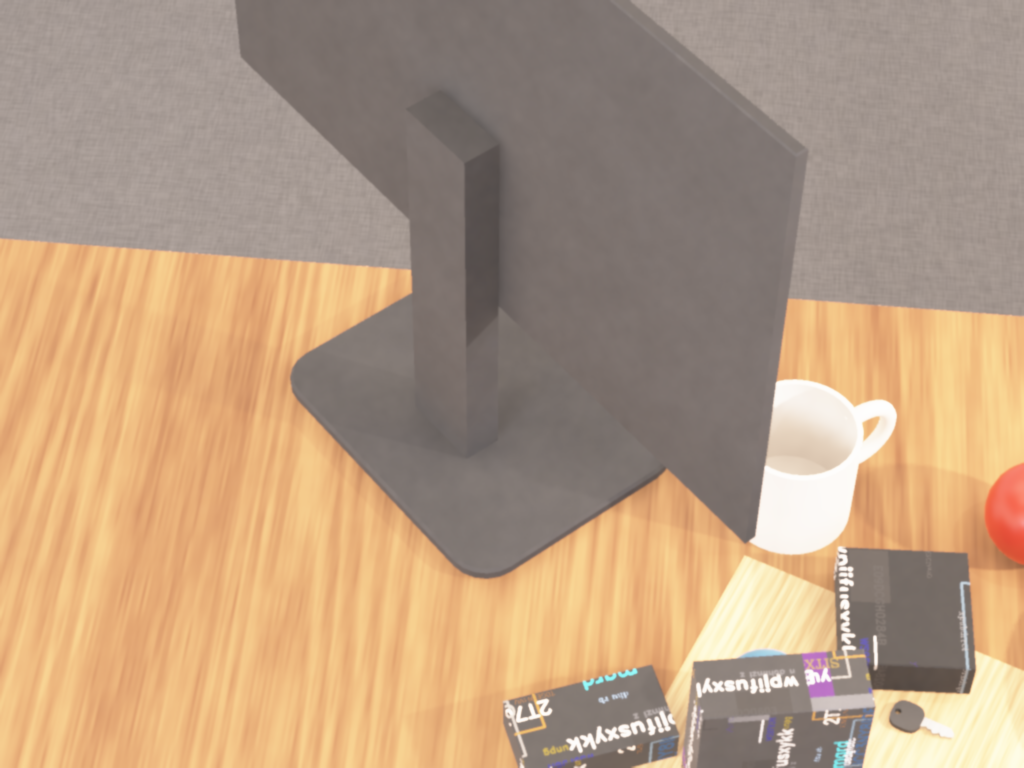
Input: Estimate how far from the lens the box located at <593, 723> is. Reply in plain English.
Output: It's 1.50 m away.
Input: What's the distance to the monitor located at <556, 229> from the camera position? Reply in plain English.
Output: Estimated at 1.45 m.
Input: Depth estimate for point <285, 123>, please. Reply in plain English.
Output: Roughly 2.98 m.
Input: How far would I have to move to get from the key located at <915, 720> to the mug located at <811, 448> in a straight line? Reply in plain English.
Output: Looks like 0.20 m.
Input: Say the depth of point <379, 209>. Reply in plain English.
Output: The camera is 2.89 m from point <379, 209>.
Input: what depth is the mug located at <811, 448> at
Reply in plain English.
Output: 1.65 m.
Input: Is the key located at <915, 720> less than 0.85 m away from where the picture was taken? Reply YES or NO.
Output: NO
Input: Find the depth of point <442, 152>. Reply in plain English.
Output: That's 1.45 m.
